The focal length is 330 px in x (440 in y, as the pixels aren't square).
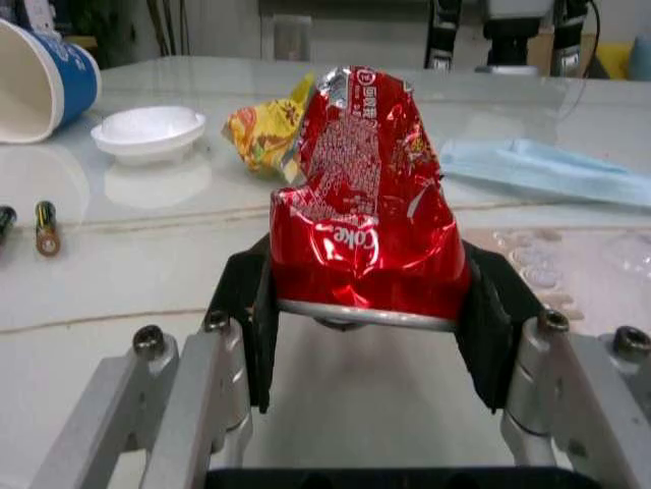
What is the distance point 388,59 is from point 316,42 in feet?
1.618

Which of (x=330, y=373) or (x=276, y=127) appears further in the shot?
(x=276, y=127)

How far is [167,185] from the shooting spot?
24.8 cm

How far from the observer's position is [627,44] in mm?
1867

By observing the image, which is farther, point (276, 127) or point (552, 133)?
point (552, 133)

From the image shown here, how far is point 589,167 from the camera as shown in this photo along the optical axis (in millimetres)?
251

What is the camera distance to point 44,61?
0.291 meters

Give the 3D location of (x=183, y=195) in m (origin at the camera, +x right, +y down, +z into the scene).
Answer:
(-0.102, -0.027, 0.237)

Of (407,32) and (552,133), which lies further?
(407,32)

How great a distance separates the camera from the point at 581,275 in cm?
16.6

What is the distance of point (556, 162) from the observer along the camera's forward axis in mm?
249

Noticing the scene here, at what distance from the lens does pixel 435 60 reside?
0.866 meters

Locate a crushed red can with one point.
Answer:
(361, 218)

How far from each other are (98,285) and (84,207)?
8.5cm

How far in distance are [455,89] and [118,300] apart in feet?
1.847

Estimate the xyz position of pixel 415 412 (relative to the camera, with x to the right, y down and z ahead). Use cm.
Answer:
(3.2, 4.4, 11.5)

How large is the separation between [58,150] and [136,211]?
0.156m

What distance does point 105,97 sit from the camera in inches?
18.23
